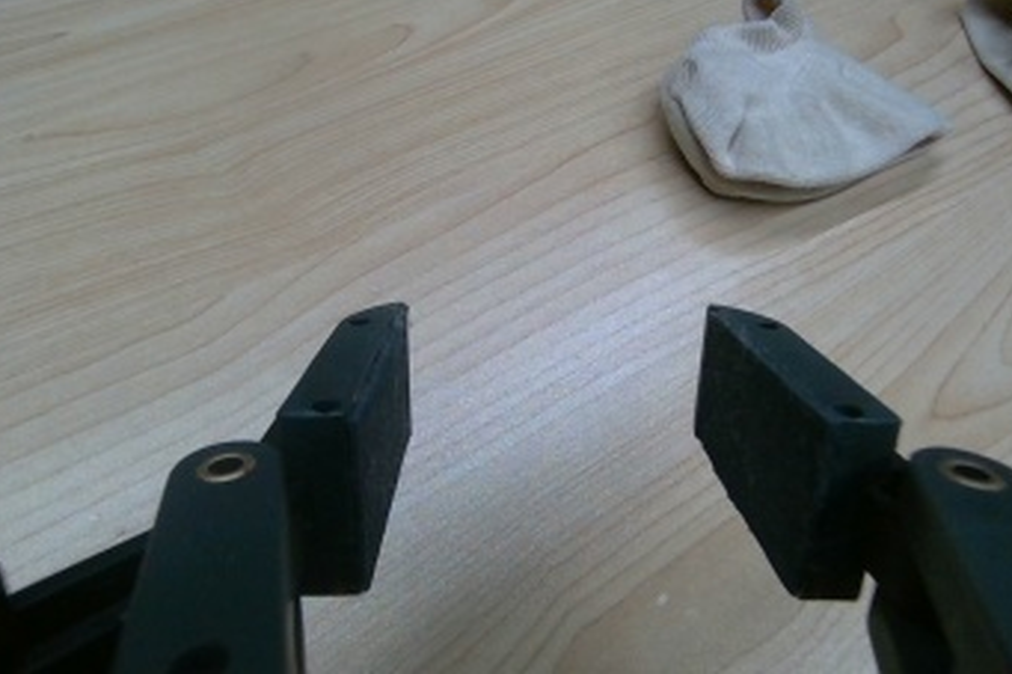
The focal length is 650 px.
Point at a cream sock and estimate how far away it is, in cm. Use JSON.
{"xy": [790, 120], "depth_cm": 19.8}
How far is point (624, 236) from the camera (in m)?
0.20
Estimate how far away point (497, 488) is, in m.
0.15
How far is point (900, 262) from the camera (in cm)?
19.2
